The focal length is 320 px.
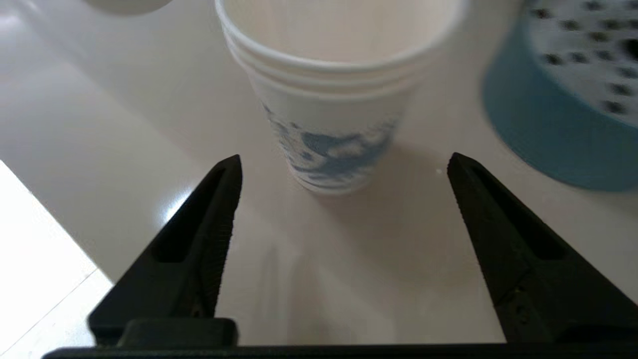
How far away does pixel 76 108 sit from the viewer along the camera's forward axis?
9.06 inches

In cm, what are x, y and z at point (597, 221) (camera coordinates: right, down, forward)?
(15.4, 2.4, 18.0)

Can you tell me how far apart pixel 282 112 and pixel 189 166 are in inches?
3.99

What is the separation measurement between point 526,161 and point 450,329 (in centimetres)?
11.1

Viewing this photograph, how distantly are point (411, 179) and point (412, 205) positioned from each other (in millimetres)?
17

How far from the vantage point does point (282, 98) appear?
12.0 cm

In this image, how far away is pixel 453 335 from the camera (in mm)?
155

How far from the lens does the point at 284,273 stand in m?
0.171

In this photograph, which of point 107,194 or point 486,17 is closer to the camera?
point 107,194

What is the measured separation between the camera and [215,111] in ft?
0.738

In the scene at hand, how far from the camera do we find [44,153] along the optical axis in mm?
212

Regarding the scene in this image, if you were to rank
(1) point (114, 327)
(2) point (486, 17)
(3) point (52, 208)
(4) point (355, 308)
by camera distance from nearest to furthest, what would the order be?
(1) point (114, 327) → (4) point (355, 308) → (3) point (52, 208) → (2) point (486, 17)

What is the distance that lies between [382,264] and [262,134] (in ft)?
0.363

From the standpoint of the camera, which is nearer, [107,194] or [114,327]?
[114,327]

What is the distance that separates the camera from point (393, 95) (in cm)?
11.8

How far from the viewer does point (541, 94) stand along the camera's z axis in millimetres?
168

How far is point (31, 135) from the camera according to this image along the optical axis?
0.219 meters

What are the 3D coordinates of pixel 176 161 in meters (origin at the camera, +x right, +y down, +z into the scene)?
(-0.092, -0.011, 0.206)

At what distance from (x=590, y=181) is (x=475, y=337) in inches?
4.45

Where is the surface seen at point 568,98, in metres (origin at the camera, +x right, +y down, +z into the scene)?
(0.123, -0.040, 0.160)

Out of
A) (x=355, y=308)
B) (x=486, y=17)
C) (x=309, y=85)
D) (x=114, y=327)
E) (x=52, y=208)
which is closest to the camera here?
(x=114, y=327)

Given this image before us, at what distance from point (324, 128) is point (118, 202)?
14.1cm

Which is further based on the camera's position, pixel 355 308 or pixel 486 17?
pixel 486 17
